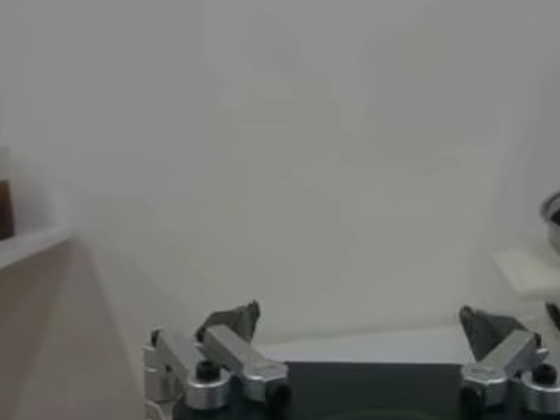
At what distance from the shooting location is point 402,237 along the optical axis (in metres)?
0.690

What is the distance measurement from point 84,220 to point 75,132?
0.418 feet

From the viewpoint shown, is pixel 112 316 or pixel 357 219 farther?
pixel 112 316

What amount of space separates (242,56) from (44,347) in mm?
538

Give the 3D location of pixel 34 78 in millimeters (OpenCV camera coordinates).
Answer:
(-340, -185, 751)

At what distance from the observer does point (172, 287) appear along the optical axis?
0.772 metres

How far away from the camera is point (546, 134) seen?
0.626 meters

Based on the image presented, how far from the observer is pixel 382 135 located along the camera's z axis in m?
0.669

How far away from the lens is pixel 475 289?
0.683 metres

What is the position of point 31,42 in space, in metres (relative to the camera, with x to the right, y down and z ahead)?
(-0.341, -0.233, 0.742)

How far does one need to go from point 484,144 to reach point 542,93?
0.097 metres

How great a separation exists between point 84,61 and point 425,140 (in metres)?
0.481

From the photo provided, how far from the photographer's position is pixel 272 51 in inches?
26.65

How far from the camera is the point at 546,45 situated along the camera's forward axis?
1.989 feet

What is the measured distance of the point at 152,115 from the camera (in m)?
0.727

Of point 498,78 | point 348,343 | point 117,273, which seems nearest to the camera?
point 498,78

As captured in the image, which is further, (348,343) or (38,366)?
(38,366)

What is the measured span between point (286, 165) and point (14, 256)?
36.6 centimetres

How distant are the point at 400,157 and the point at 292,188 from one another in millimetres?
154

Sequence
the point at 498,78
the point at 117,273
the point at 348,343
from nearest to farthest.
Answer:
the point at 498,78, the point at 348,343, the point at 117,273

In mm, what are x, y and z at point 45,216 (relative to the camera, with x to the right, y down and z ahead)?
(-338, 8, 790)

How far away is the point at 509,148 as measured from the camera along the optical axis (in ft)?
2.097
